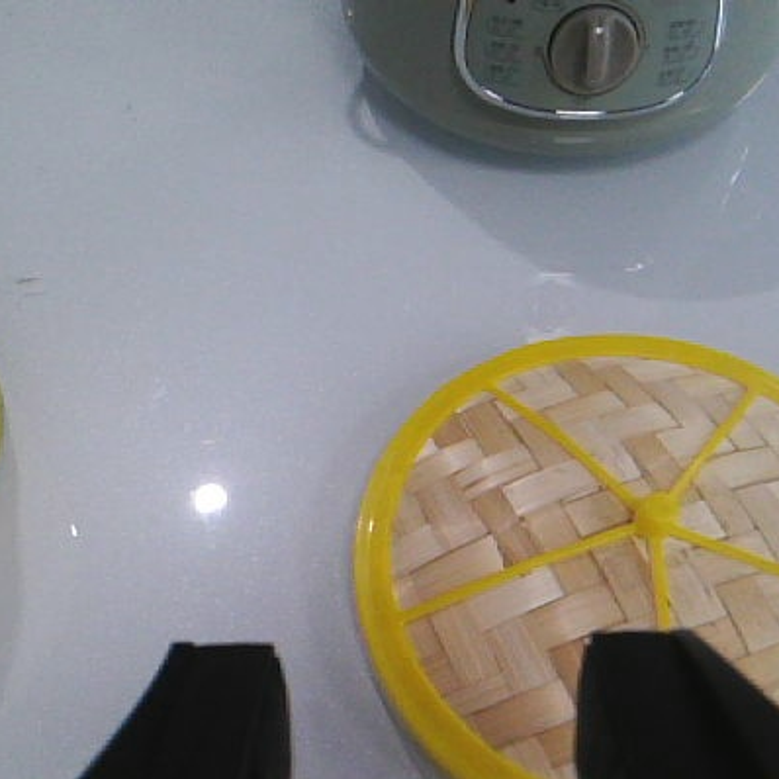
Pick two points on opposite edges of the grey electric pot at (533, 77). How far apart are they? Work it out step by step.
Actual size ≈ 19.6 cm
Opposite edges: (378, 77), (762, 77)
Apparent size = 762 - 378 = 384 px
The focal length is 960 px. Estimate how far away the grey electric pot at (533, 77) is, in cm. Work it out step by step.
Distance = focal length · actual size / apparent size = 960 · 19.6 / 384 = 49.0 cm
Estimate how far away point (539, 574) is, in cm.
34.8
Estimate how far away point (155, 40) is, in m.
0.575
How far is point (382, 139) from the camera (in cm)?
52.9
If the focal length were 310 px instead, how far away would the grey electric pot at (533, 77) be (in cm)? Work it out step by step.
Distance = focal length · actual size / apparent size = 310 · 19.6 / 384 = 15.8 cm
